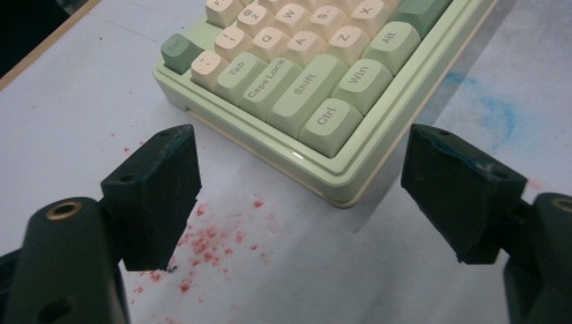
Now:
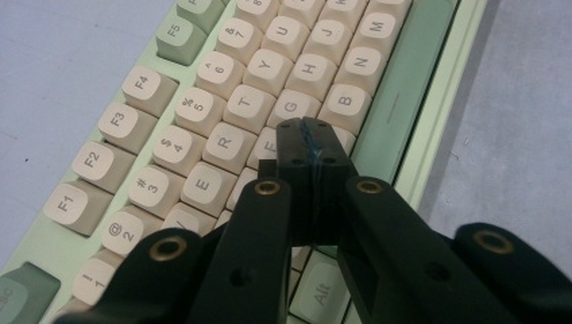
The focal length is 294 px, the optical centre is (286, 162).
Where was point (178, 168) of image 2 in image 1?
out of view
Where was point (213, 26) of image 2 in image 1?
out of view
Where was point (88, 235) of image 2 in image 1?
[226, 27]
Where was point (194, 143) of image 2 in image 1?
out of view
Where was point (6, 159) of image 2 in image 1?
[169, 28]
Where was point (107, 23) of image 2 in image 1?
out of view
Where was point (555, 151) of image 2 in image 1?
out of view
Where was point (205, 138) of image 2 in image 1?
out of view
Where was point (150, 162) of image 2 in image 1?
out of view
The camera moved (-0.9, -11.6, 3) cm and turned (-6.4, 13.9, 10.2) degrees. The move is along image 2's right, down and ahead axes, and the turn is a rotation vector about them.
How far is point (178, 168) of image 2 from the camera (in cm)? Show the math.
Same point in image 1: out of view, so can't triangulate
Estimated depth ≈ 11.5 cm
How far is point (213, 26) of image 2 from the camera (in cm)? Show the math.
Same point in image 1: out of view, so can't triangulate
Estimated depth ≈ 14.0 cm
